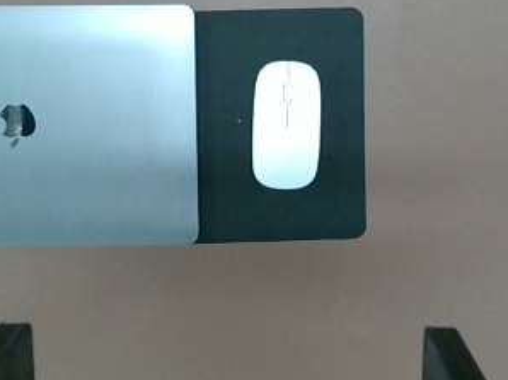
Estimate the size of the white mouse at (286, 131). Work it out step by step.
True span ≈ 11.2 cm
Edges: (286, 62), (286, 188)
Apparent span = 188 - 62 = 126 px
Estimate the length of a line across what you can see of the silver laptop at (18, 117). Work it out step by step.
True span ≈ 20.6 cm
Edges: (17, 7), (20, 244)
Apparent span = sqrt((20 - 17)^2 + (244 - 7)^2) = 237 px
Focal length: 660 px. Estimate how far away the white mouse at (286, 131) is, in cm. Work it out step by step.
Depth = focal length * true span / apparent span = 660 * 11.2 / 126 = 58.7 cm
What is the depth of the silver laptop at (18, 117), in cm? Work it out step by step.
Depth = focal length * true span / apparent span = 660 * 20.6 / 237 = 57.4 cm
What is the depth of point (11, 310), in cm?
59.6
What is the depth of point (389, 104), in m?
0.587
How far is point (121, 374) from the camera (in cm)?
60.4
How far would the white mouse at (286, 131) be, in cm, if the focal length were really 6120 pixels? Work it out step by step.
Depth = focal length * true span / apparent span = 6120 * 11.2 / 126 = 544.0 cm
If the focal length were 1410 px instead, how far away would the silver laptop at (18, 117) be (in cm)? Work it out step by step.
Depth = focal length * true span / apparent span = 1410 * 20.6 / 237 = 122.6 cm
